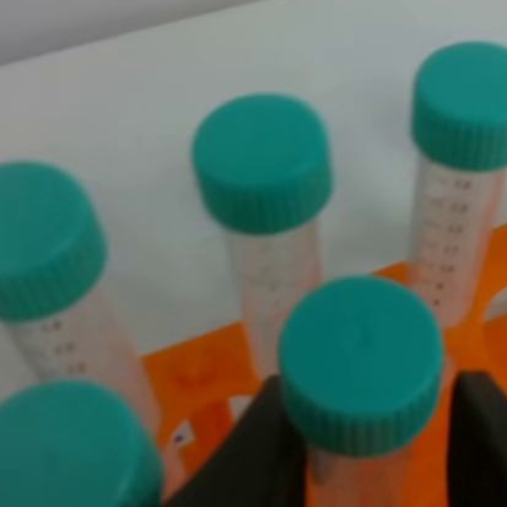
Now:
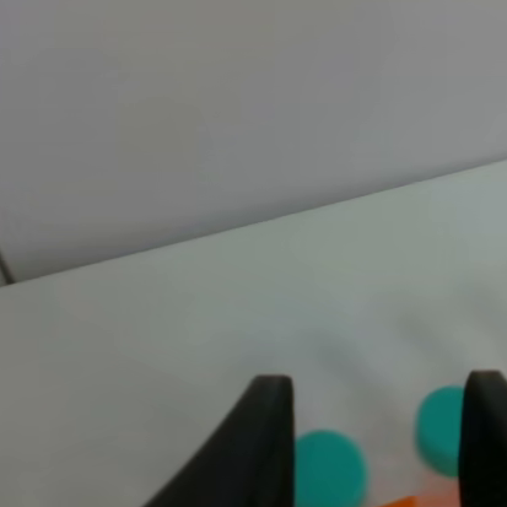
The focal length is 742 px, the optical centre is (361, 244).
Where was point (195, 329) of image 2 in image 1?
hidden
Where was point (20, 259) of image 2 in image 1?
out of view
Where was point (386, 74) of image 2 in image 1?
out of view
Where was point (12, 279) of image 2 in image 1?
out of view
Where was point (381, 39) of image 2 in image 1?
out of view
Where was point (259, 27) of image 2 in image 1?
out of view
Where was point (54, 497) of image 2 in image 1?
out of view
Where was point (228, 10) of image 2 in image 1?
out of view
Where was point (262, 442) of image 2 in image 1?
on the gripper
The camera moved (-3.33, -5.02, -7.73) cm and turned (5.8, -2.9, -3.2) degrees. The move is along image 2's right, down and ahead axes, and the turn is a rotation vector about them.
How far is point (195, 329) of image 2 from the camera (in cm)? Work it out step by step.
In image 1: hidden, so can't triangulate
Depth ≈ 35.9 cm
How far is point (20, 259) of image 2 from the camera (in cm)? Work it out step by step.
In image 1: out of view, so can't triangulate
Depth ≈ 37.9 cm
